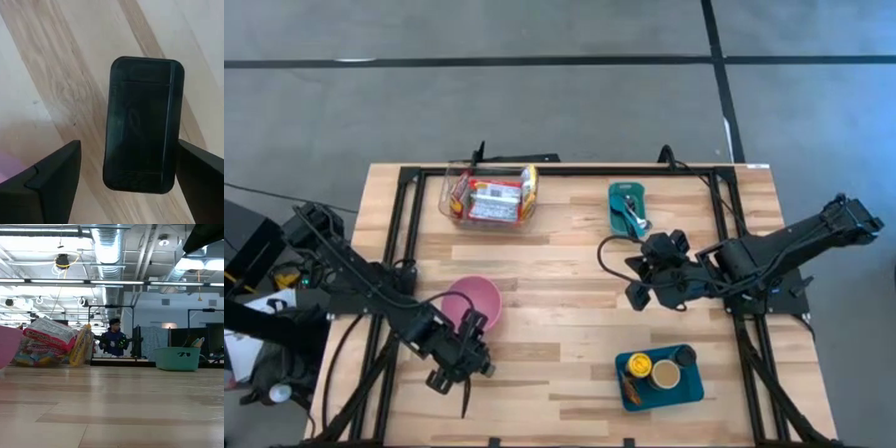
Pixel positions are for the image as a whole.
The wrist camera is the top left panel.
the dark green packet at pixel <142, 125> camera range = 0.08 meters.
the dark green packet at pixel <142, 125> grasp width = 0.03 meters.
